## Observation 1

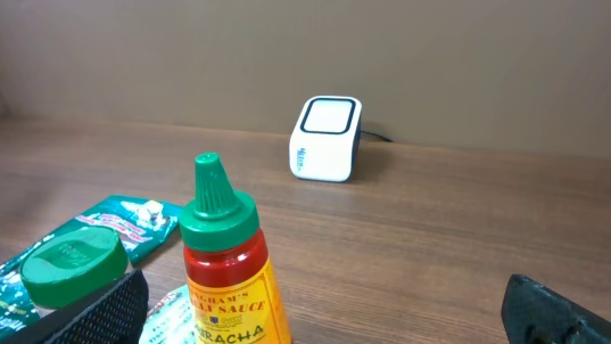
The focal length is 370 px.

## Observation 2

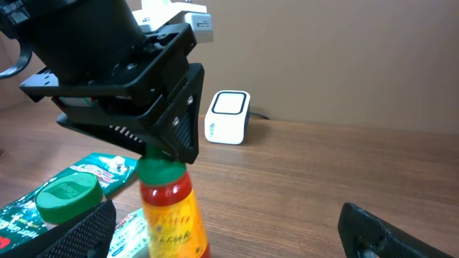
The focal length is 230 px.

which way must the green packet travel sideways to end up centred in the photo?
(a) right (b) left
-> a
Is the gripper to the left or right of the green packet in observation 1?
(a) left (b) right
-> b
